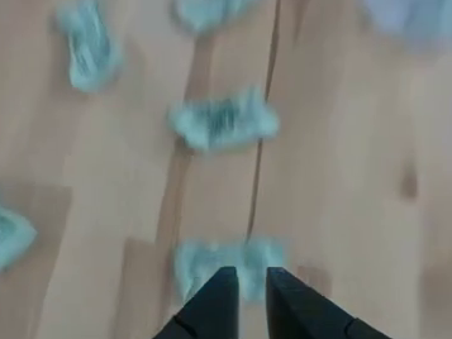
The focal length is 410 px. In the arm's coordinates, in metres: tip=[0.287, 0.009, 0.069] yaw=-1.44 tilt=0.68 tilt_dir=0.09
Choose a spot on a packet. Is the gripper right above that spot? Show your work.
Packet: pixel (200, 267)
Going straight down, the gripper lands at: (237, 317)
Offset right in the image ≈ -0.017 m
Offset up in the image ≈ 0.022 m
Image right, in the arm's axes = (cos(yaw), sin(yaw)) = (cos(-1.44), sin(-1.44)) = (0.130, -0.991)
Image up, in the arm's axes = (-sin(yaw), cos(yaw)) = (0.991, 0.130)
Move = offset right × image right + offset up × image up = -0.017 × (0.130, -0.991) + 0.022 × (0.991, 0.130) = (0.020, 0.020) m
Target = tip + move = (0.287, 0.009) + (0.020, 0.020) = (0.307, 0.029) m
Distance to move = √(0.020² + 0.020²) = 0.028 m
Lined up (within 0.02 m)? 0.028 ≥ 0.02, so no
